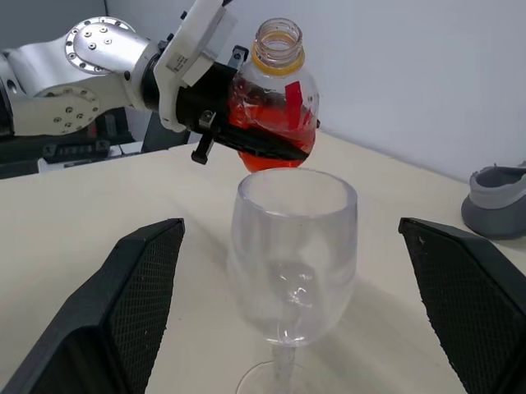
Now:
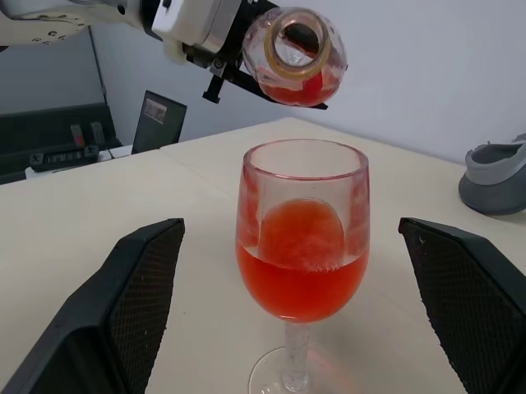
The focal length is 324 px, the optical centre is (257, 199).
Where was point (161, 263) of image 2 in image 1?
on the gripper
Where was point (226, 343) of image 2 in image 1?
[217, 353]
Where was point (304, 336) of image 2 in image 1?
[289, 356]
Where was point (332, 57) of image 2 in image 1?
moved
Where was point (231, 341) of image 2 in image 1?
[222, 352]
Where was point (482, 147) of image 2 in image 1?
[487, 169]
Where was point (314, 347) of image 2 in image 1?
[302, 363]
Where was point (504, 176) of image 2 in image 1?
[506, 201]
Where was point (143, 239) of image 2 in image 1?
on the gripper
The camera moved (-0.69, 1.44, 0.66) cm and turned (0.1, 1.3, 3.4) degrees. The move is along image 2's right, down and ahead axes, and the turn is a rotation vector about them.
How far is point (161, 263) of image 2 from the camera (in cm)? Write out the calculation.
Match in image 1: it moves with the camera, so can't triangulate
Depth by eye ~ 8.1 cm
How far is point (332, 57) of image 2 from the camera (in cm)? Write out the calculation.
Match in image 1: it moved, so can't triangulate
Depth by eye ~ 16.6 cm
